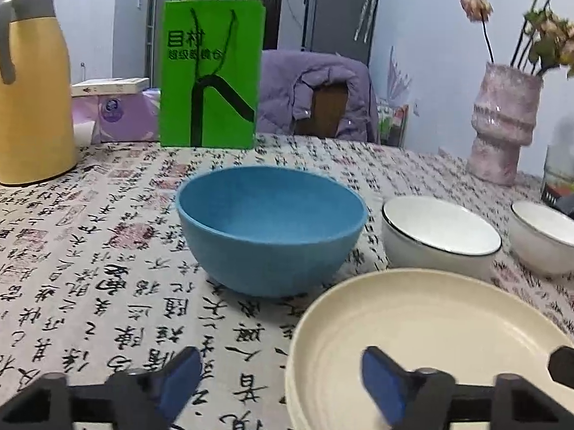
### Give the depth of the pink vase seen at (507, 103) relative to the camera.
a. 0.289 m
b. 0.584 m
b.

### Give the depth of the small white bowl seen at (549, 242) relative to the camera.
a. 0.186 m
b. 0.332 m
b.

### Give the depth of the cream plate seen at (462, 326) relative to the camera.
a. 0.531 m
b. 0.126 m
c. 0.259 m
c.

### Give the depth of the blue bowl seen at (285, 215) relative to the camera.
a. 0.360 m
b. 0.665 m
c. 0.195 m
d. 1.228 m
a.

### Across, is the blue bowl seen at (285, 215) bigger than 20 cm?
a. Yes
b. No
b.

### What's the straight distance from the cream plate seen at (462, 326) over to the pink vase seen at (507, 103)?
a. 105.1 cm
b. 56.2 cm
b.

